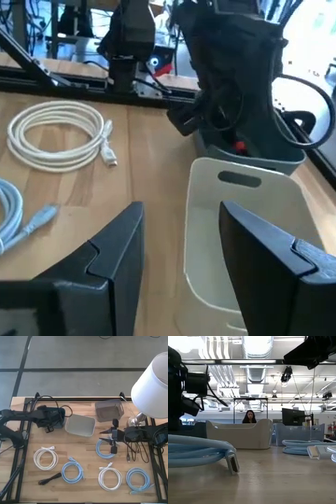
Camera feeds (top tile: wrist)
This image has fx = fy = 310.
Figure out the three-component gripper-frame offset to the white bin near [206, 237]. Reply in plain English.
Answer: To get to the white bin near [206, 237]: 4.9 cm to the right, 16.4 cm down and 23.6 cm forward.
